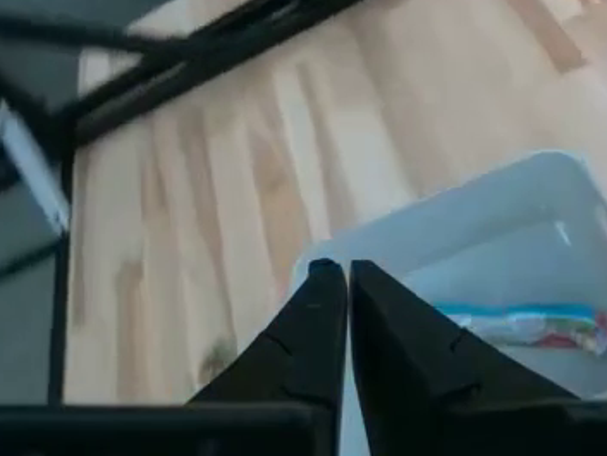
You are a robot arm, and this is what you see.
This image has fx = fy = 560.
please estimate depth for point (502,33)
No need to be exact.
approximately 0.49 m
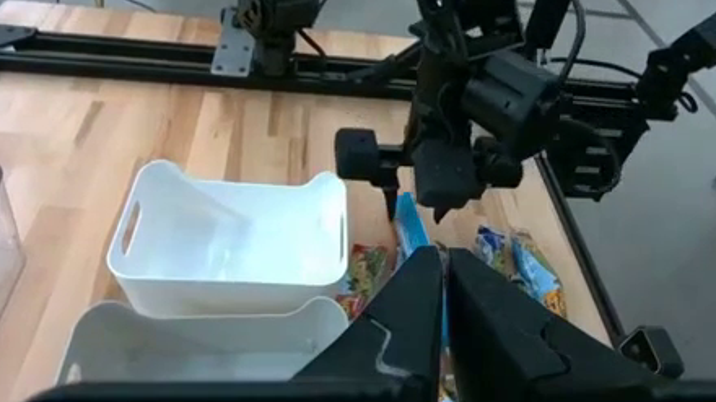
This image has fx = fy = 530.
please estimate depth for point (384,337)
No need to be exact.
approximately 0.07 m
